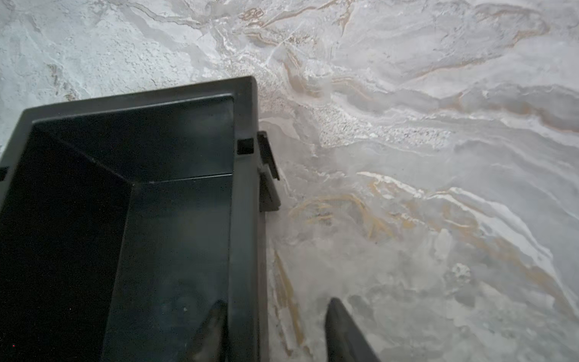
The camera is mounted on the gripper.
Q1. Out of the spot at (388, 10) and the spot at (318, 342), which is closer in?
A1. The spot at (318, 342)

Q2. Give a pixel on the small black plastic rectangular bin, and its distance along the optical axis in cm.
A2. (243, 200), 9.6 centimetres

Q3. What's the camera's distance to the spot at (360, 355)?
A3. 6.9 centimetres

